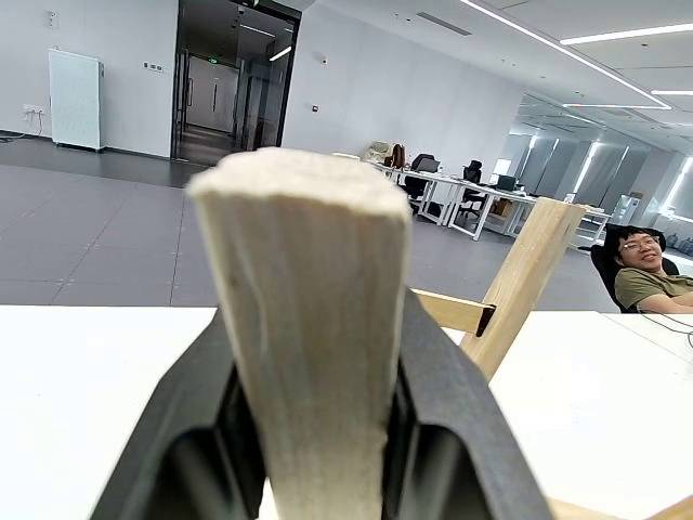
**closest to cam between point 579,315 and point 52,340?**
Between point 579,315 and point 52,340, the one closer to the camera is point 52,340.

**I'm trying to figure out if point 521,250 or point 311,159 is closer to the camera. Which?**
Checking point 521,250 against point 311,159, the one with less depth is point 311,159.

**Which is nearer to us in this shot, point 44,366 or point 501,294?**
Measured from the camera, the closer of point 44,366 and point 501,294 is point 501,294.

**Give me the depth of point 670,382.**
In this image, the depth of point 670,382 is roughly 539 mm.

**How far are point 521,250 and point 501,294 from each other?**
The Euclidean distance from point 521,250 to point 501,294 measures 32 mm.

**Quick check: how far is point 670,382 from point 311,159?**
A string stretched from point 670,382 to point 311,159 would measure 754 mm.

